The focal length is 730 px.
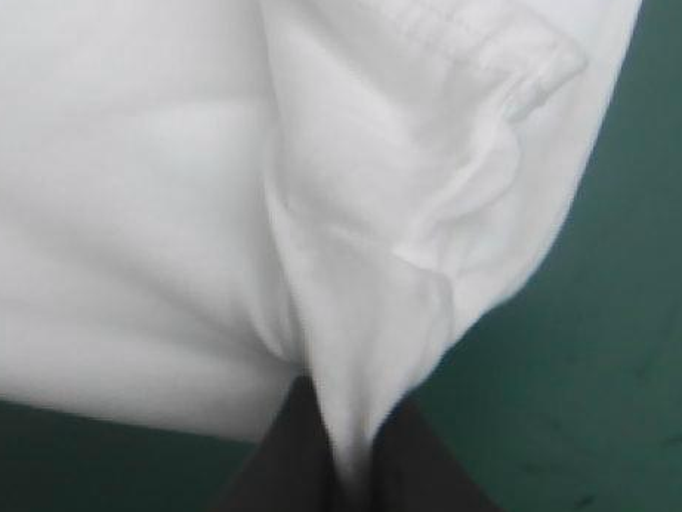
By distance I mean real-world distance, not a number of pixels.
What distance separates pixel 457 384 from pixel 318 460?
0.14 m

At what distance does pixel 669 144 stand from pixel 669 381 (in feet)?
0.23

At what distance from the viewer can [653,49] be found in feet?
0.69

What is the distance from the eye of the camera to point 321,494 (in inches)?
3.49

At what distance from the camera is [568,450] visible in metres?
0.23

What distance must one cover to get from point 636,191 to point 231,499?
17.0 centimetres

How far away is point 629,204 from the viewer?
214 millimetres

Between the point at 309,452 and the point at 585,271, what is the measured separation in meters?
0.15

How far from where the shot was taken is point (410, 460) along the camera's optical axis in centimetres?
9.1

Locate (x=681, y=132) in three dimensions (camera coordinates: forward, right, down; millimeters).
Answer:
(211, 97, -35)

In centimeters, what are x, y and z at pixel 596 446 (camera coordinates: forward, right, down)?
(22.4, 7.7, 5.7)

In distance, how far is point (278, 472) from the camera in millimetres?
89

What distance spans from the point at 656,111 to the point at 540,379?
0.279ft

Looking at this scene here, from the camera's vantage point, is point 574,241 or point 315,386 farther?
point 574,241

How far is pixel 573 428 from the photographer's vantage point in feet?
0.73

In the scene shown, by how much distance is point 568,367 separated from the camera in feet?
0.73

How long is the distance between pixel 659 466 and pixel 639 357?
34 millimetres

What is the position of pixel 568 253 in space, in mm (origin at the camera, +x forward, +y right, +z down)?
(217, 67, -1)

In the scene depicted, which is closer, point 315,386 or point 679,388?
point 315,386

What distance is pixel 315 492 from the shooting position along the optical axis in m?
0.09

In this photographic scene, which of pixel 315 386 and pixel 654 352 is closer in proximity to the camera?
pixel 315 386
